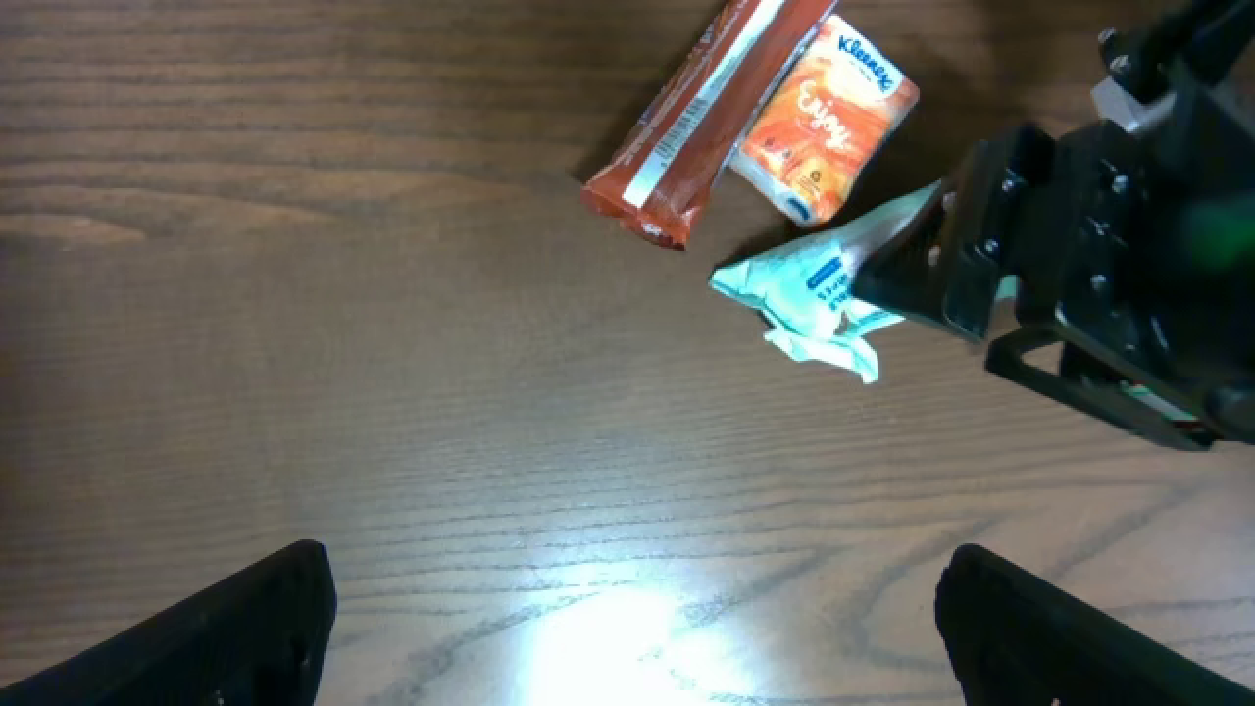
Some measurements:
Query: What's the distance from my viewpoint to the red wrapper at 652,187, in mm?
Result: I'd estimate 260 millimetres.
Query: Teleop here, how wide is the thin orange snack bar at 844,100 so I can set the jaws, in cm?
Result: 4.9 centimetres, roughly.
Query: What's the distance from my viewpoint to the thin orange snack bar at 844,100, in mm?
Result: I'd estimate 263 millimetres.
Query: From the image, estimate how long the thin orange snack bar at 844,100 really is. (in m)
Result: I'd put the thin orange snack bar at 844,100 at 0.074 metres.
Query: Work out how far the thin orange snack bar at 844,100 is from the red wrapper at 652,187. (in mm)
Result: Just about 88 millimetres.
